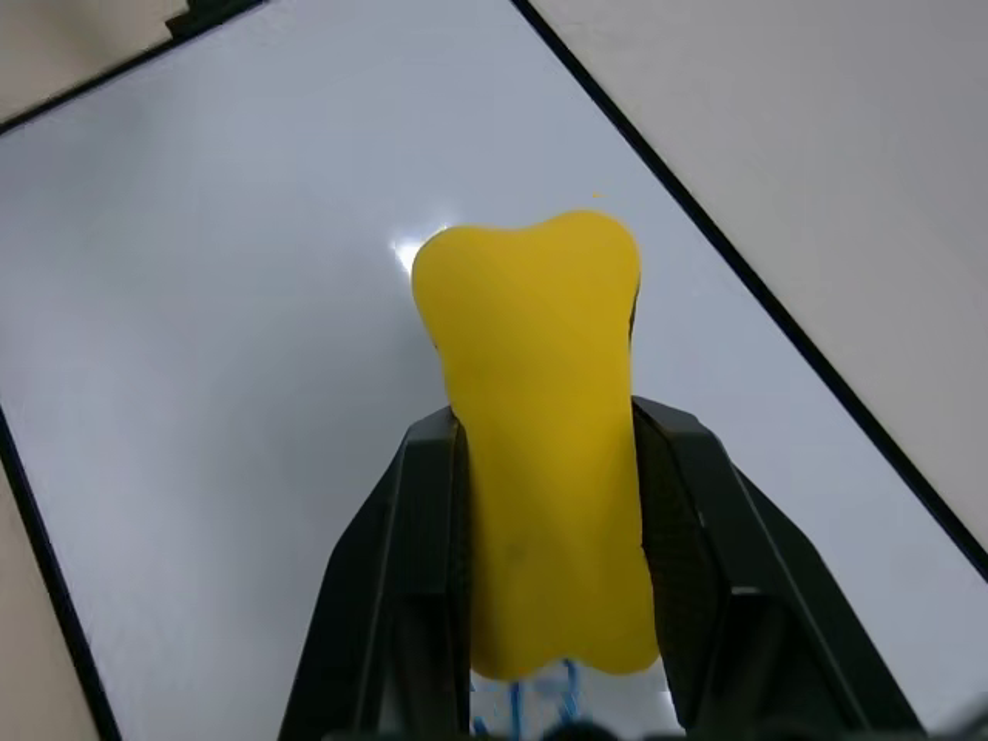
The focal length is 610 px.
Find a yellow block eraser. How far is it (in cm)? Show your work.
Pixel: (542, 462)
Edges: (522, 228), (561, 660)
Span in the image = √((561 − 522)² + (660 − 228)²) = 434 px
Actual span ≈ 6.5 cm
Depth = focal length × actual span / span in the image = 610 × 6.5 / 434 = 9.1 cm
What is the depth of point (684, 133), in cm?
20.4
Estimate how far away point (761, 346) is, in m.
0.174
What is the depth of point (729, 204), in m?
0.198
